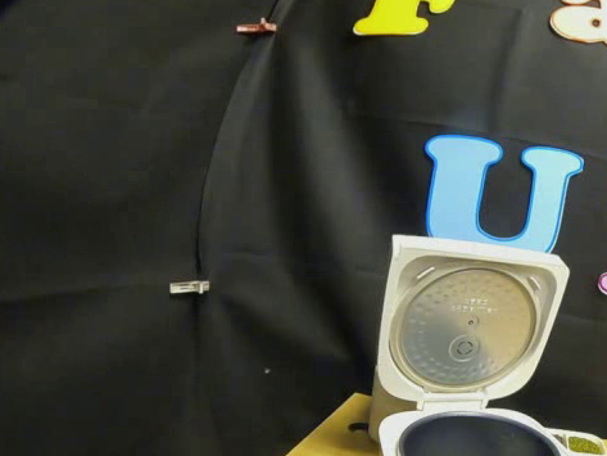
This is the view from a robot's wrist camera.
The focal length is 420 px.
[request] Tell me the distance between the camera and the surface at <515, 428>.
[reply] roughly 16.4 inches
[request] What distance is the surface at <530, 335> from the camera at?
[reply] roughly 18.1 inches
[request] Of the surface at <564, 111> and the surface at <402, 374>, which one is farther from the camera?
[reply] the surface at <564, 111>
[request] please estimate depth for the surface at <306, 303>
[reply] roughly 36.1 inches
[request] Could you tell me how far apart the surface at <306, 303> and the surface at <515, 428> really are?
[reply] roughly 22.5 inches
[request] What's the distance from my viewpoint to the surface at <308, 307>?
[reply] roughly 36.1 inches
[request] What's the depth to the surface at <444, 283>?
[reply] roughly 17.5 inches
